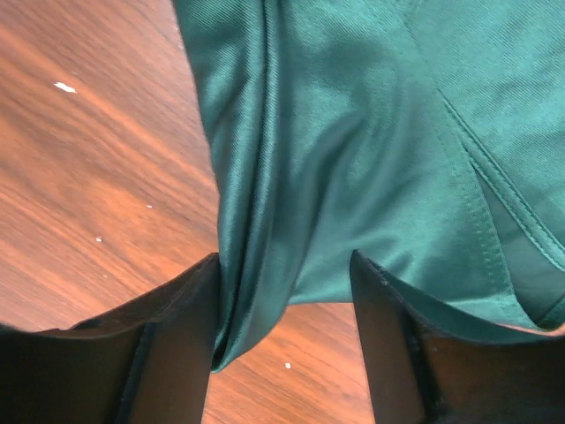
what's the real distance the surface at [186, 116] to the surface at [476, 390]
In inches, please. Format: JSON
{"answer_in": 5.9}

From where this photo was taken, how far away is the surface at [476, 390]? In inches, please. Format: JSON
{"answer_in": 2.0}

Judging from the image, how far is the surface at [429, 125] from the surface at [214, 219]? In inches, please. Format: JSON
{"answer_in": 4.5}

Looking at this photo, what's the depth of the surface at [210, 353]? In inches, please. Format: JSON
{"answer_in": 4.4}

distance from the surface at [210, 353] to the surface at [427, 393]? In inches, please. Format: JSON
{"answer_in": 2.8}

